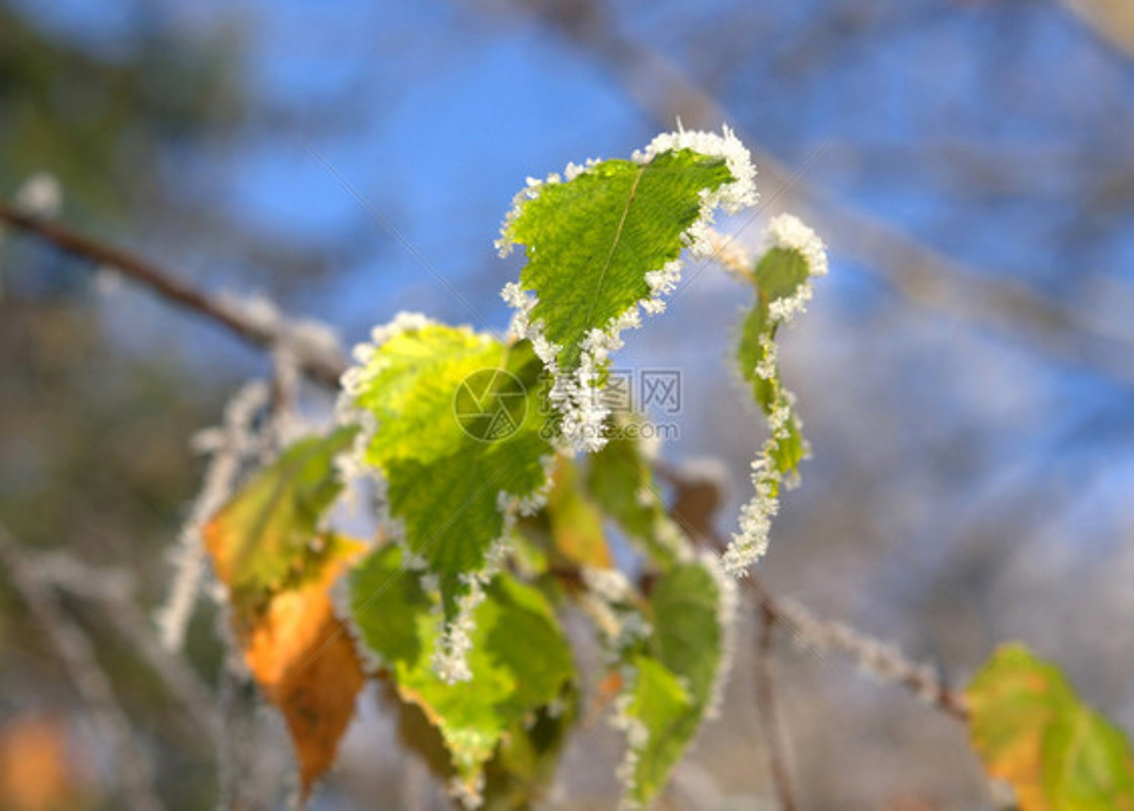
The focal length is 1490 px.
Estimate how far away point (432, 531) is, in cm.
19.5
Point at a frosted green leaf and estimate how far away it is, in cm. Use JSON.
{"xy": [765, 378], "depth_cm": 17.1}
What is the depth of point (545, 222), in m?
0.168
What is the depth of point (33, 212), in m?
0.314
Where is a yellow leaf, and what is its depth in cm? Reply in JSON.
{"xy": [307, 664], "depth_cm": 21.9}
